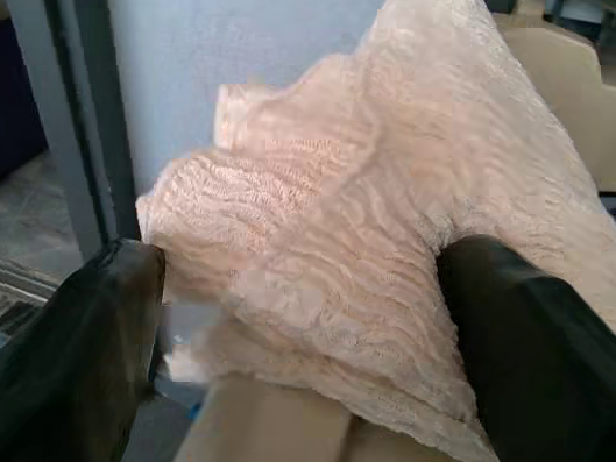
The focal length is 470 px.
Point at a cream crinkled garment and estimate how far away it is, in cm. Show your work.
Pixel: (417, 142)
Edges: (190, 380), (572, 144)
Size in the image = √((572 - 190)² + (380 - 144)²) = 449 px
Actual size ≈ 10.5 cm
Depth = focal length · actual size / size in the image = 470 · 10.5 / 449 = 11.0 cm
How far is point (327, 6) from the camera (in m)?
0.421
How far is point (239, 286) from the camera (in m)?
0.092
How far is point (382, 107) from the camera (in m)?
0.108
